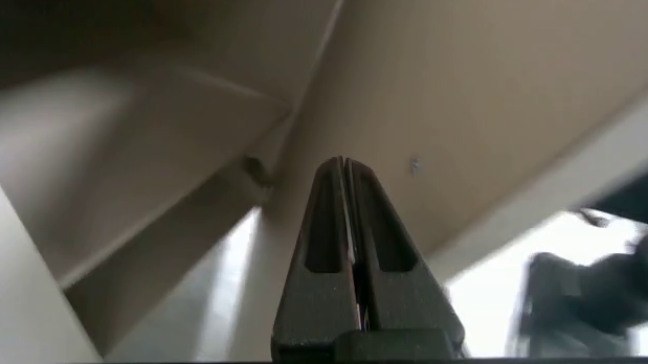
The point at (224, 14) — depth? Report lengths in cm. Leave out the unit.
48
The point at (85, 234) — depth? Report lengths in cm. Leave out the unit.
31
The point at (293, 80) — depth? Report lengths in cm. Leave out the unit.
50
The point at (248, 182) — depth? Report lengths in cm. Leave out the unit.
64
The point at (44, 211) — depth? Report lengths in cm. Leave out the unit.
30
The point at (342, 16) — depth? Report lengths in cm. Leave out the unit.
41
